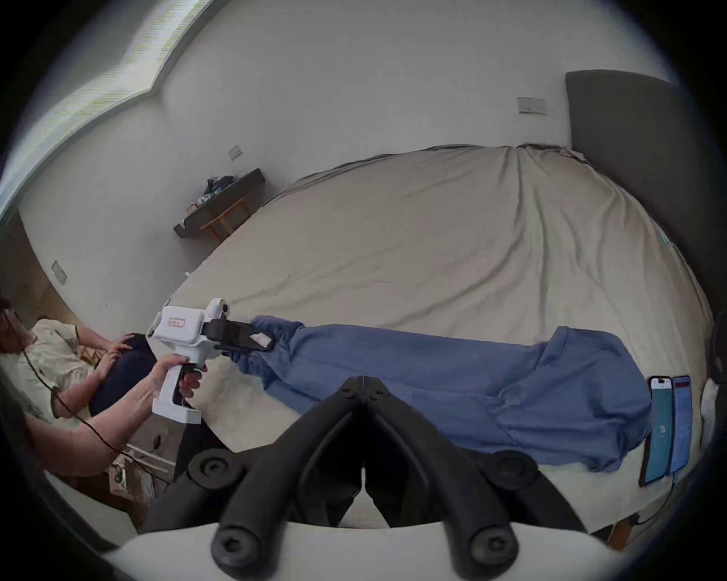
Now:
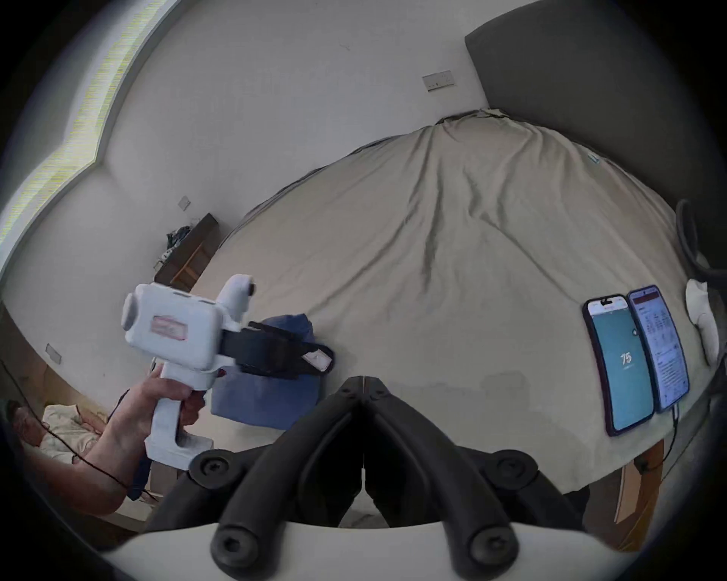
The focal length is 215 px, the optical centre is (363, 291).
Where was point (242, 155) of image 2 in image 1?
[311, 119]
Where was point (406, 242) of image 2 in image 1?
[518, 270]
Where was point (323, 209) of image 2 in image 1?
[405, 199]
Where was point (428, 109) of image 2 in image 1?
[513, 130]
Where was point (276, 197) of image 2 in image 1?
[337, 171]
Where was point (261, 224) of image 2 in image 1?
[319, 195]
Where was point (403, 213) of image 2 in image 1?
[509, 236]
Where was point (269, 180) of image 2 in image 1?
[332, 152]
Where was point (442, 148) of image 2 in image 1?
[534, 177]
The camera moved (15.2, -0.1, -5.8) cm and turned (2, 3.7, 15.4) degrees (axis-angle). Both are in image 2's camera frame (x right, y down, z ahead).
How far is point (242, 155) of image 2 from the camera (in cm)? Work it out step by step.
In image 1: (311, 119)
Lens distortion: too large to triangulate
Estimated depth ≈ 117.5 cm
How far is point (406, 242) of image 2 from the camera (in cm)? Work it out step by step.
In image 1: (518, 270)
Lens distortion: too large to triangulate
Estimated depth ≈ 38.8 cm
